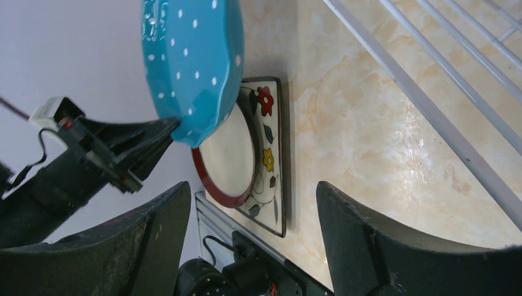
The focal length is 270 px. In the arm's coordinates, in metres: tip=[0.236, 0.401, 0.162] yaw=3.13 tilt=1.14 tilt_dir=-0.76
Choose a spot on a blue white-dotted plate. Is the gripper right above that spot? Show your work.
Blue white-dotted plate: pixel (192, 43)
Spot straight below the gripper: (398, 155)
Error right in the image ~ -0.147 m
Error up in the image ~ 0.098 m
Image right, in the arm's axes = (cos(yaw), sin(yaw)) = (cos(3.13), sin(3.13)) = (-1.000, 0.012)
Image up, in the arm's axes = (-sin(yaw), cos(yaw)) = (-0.012, -1.000)
Move = error right * image right + error up * image up = -0.147 * (-1.000, 0.012) + 0.098 * (-0.012, -1.000) = (0.146, -0.100) m
Target = tip + move = (0.236, 0.401) + (0.146, -0.100) = (0.382, 0.301) m
Length of the move = sqrt(0.146**2 + (-0.100)**2) = 0.177 m
Lined up (within 0.02 m)? 0.177 >= 0.02, so no
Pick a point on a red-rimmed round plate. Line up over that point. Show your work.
Red-rimmed round plate: pixel (225, 156)
Spot straight below the gripper: (398, 155)
Error right in the image ~ -0.274 m
Error up in the image ~ -0.053 m
Image right, in the arm's axes = (cos(yaw), sin(yaw)) = (cos(3.13), sin(3.13)) = (-1.000, 0.012)
Image up, in the arm's axes = (-sin(yaw), cos(yaw)) = (-0.012, -1.000)
Move = error right * image right + error up * image up = -0.274 * (-1.000, 0.012) + (-0.053) * (-0.012, -1.000) = (0.275, 0.050) m
Target = tip + move = (0.236, 0.401) + (0.275, 0.050) = (0.511, 0.451) m
Length of the move = sqrt(0.275**2 + 0.050**2) = 0.280 m
Already lined up (within 0.02 m)? 0.280 >= 0.02, so no
